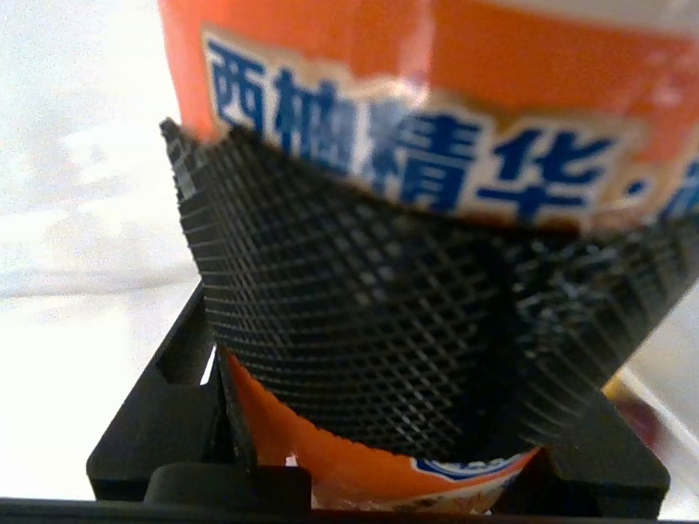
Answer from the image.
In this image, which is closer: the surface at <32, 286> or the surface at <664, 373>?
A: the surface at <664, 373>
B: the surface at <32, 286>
B
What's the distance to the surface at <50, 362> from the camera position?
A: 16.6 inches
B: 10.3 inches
A
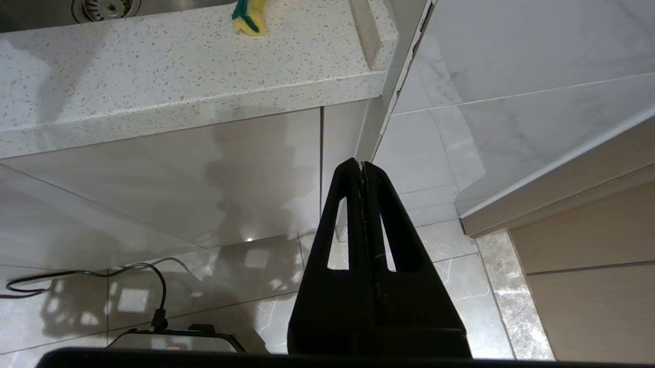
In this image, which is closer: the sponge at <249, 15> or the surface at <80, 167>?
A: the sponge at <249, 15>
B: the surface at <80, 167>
A
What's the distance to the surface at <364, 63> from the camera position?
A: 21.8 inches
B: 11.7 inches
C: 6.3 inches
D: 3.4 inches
B
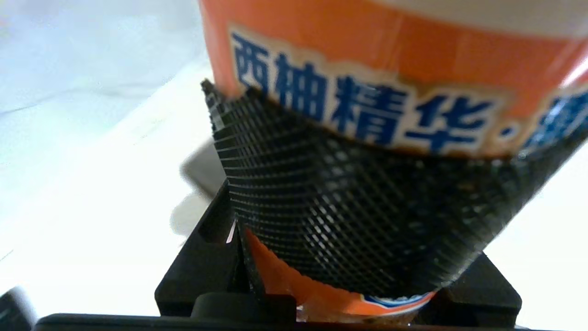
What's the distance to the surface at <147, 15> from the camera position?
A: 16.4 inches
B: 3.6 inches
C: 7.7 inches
A
